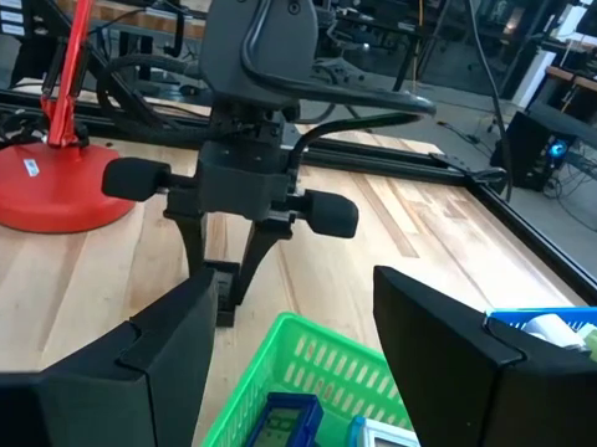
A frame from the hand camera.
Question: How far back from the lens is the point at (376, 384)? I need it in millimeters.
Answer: ~259 millimeters.

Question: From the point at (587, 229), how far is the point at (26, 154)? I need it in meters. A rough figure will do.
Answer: ~3.37 meters.

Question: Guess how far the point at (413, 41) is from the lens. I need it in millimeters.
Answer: ~4041 millimeters.

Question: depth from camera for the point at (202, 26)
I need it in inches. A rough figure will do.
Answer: ~52 inches.

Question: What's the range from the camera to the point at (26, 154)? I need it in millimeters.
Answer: ~387 millimeters.

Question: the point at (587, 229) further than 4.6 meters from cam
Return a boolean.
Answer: False

